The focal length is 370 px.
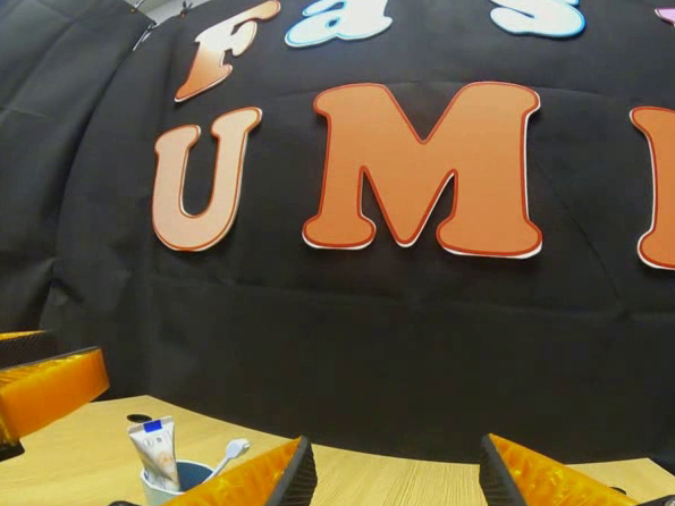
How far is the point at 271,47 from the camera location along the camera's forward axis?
679mm

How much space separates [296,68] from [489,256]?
53.8 centimetres

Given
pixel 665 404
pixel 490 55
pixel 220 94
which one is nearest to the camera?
pixel 665 404

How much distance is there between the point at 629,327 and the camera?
339mm

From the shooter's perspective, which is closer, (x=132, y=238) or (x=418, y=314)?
(x=418, y=314)

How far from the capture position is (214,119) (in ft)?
2.311

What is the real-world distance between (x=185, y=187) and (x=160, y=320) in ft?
1.058

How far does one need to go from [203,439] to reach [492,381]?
0.535 meters

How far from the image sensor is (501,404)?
407 millimetres

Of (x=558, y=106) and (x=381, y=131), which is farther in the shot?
(x=381, y=131)

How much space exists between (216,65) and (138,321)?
71.0 centimetres

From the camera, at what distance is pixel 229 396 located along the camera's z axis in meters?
0.613

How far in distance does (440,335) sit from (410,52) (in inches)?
20.47

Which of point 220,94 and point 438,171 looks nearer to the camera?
point 438,171

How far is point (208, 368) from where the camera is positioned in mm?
642

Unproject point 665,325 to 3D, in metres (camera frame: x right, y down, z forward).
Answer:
(0.412, 0.093, 0.313)

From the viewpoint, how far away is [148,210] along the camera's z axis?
0.778 m

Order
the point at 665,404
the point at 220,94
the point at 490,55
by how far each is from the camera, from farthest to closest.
1. the point at 220,94
2. the point at 490,55
3. the point at 665,404

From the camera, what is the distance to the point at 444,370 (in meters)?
0.450

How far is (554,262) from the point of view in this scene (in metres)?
0.397

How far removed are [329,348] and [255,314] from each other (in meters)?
0.150

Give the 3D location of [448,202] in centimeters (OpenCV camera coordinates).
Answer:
(14.7, -7.9, 46.7)

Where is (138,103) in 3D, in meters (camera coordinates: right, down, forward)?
(-0.608, -0.514, 0.886)
